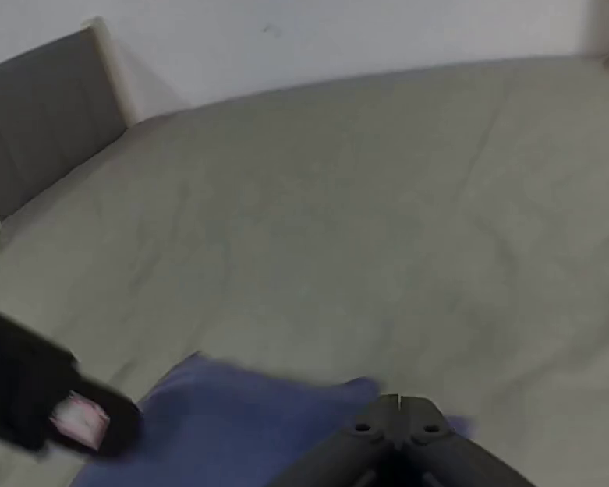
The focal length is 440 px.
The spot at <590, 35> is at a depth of 86.1 cm.
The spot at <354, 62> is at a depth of 112.0 cm.
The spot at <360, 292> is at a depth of 39.1 cm.
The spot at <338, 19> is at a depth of 106.6 cm.
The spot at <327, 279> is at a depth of 42.0 cm.
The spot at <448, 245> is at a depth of 40.9 cm.
